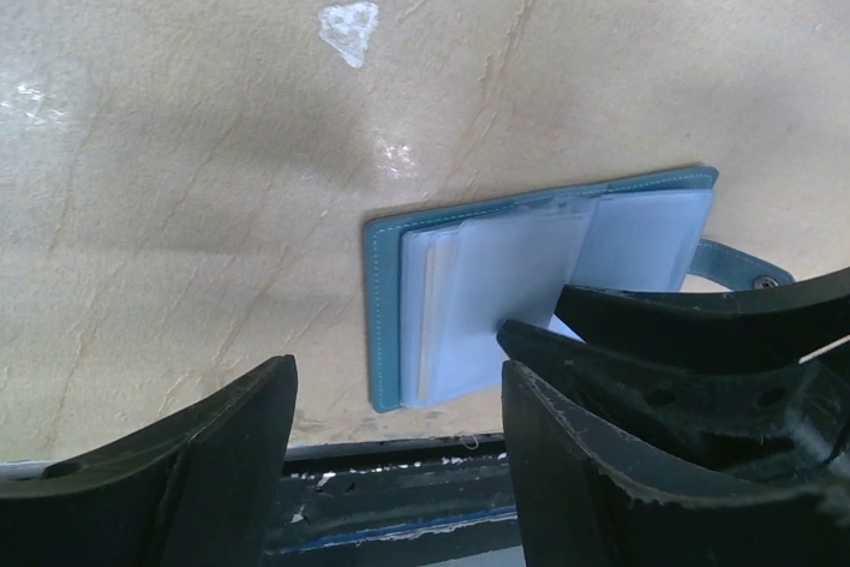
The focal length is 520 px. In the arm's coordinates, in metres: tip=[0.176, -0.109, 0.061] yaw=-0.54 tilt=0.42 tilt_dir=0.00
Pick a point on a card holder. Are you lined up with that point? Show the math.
Card holder: at (471, 266)
Where the gripper would land: (347, 266)
Offset right in the picture ≈ 0.045 m
Offset up in the picture ≈ -0.003 m
Picture right, in the arm's axes = (cos(yaw), sin(yaw)) = (cos(-0.54), sin(-0.54)) = (0.858, -0.514)
Picture up, in the arm's axes = (-sin(yaw), cos(yaw)) = (0.514, 0.858)
Move = offset right * picture right + offset up * picture up = 0.045 * (0.858, -0.514) + (-0.003) * (0.514, 0.858) = (0.037, -0.026) m
Target = tip + move = (0.176, -0.109) + (0.037, -0.026) = (0.213, -0.135) m
Distance to move = sqrt(0.037^2 + (-0.026)^2) = 0.045 m
Lined up (within 0.02 m)? 0.045 >= 0.02, so no
